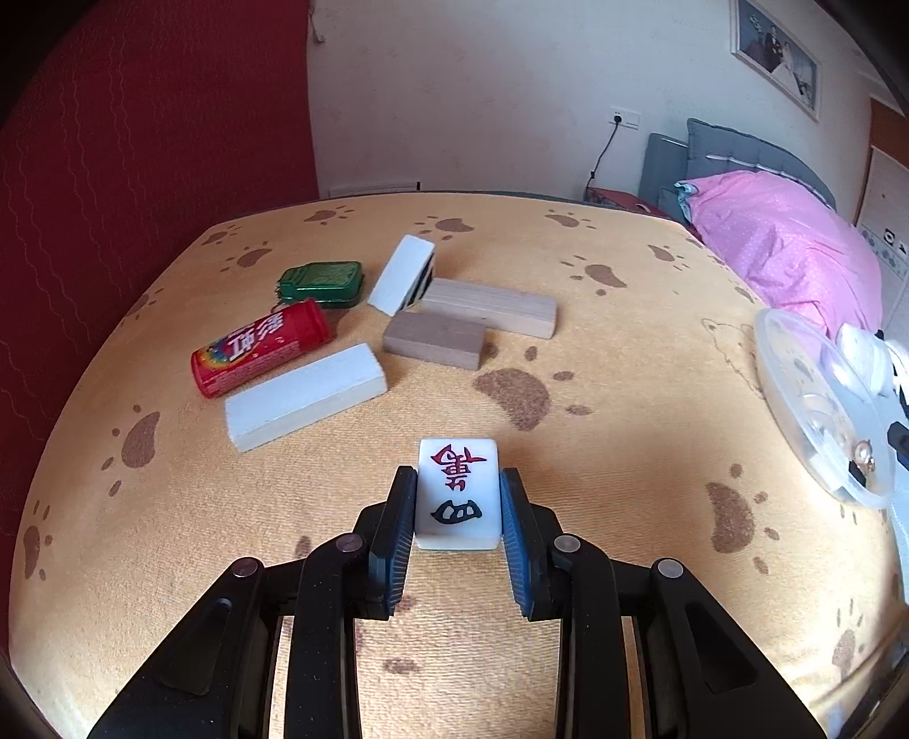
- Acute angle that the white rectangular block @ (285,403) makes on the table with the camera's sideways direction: 31°
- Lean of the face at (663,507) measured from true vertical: 90°
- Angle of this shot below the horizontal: 45°
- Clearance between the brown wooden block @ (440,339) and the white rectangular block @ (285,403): 1.5 cm
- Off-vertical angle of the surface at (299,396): 86°
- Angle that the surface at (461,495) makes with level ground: 3°
